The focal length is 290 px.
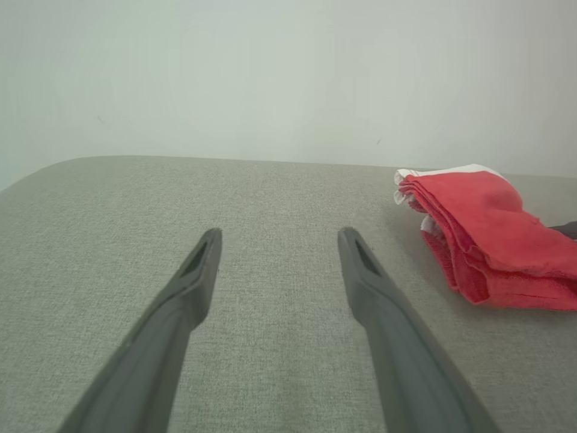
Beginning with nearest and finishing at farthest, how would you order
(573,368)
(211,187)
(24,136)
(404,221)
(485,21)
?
(573,368), (404,221), (211,187), (485,21), (24,136)

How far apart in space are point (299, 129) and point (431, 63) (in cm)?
28.3

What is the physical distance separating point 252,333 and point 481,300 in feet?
0.559

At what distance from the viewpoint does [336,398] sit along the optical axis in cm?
18.2

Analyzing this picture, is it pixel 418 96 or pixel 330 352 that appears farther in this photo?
pixel 418 96

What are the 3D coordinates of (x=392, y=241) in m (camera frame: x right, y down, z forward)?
(0.106, 0.025, 0.300)

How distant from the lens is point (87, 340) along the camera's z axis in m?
0.195

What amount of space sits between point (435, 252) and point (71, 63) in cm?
70.5

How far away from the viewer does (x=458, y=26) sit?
54.4cm

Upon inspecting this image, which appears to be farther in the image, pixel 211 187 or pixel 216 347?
pixel 211 187

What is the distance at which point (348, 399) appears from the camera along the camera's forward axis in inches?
7.16

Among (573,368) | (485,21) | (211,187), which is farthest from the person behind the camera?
(485,21)

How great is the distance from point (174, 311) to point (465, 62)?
70.6cm

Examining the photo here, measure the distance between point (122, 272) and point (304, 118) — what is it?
0.484 m

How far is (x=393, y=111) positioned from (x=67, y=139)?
70.7cm

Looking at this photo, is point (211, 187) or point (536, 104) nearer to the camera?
point (211, 187)

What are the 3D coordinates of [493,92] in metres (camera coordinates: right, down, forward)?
(0.420, -0.255, 0.607)

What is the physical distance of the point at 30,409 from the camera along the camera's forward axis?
0.520ft

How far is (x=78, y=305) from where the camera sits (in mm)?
217

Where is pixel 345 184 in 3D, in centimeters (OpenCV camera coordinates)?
(7.8, -4.5, 40.8)

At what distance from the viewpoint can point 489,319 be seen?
0.234 meters

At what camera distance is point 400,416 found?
61 mm

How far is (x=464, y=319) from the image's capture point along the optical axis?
232mm
